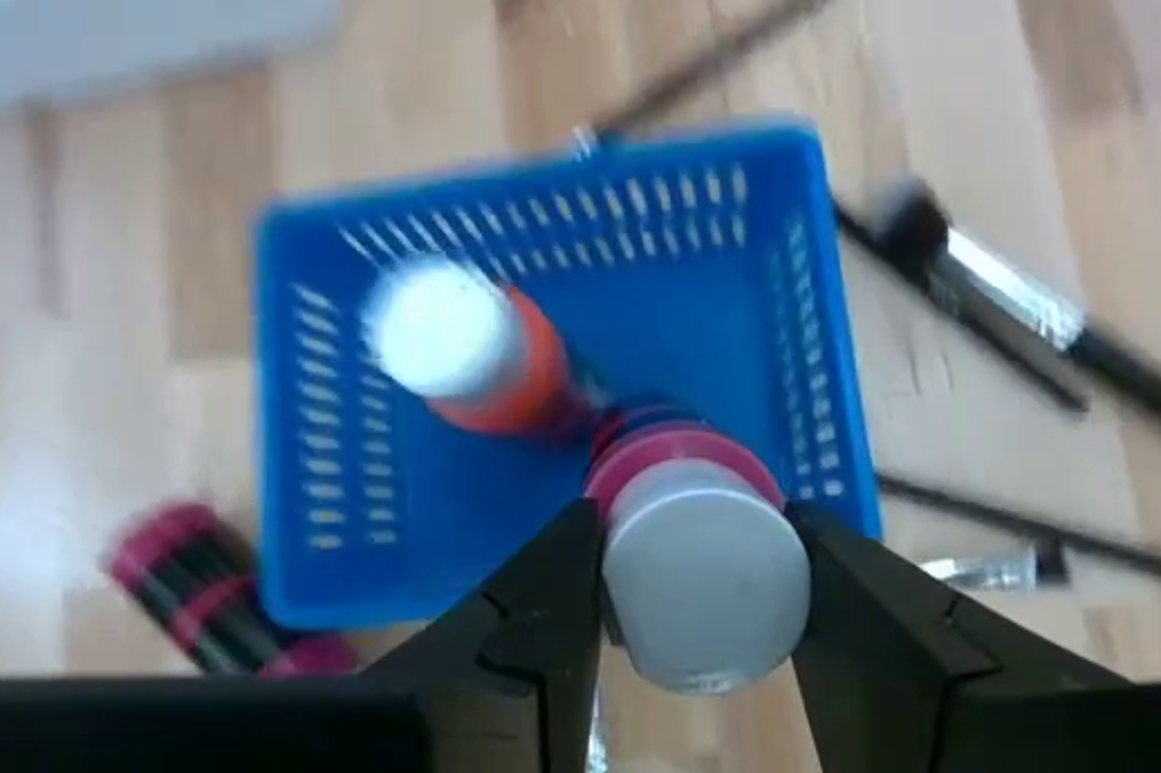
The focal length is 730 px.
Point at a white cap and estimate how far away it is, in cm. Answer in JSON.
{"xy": [438, 314], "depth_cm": 14.1}
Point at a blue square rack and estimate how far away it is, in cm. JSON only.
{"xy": [662, 238], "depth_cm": 22.5}
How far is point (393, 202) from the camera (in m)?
0.196
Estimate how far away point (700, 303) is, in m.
0.238
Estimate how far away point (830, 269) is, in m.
0.177
